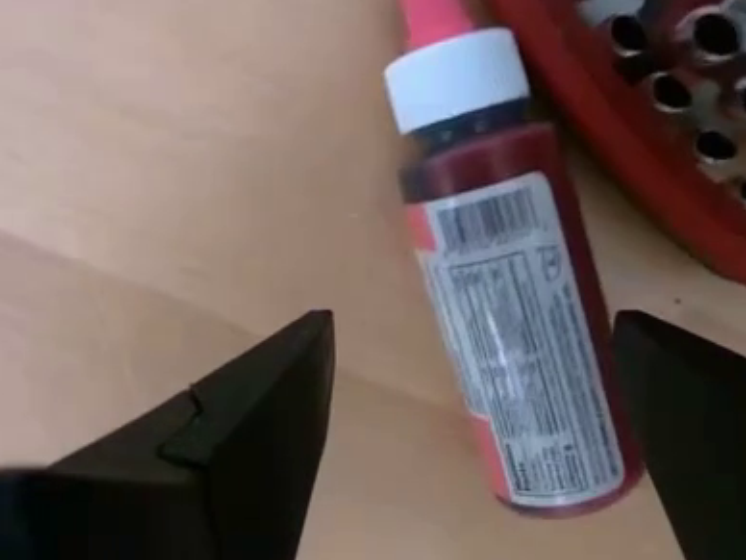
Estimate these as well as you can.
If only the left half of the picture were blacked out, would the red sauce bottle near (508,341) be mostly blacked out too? No.
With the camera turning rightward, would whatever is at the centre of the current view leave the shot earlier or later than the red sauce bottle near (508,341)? Earlier.
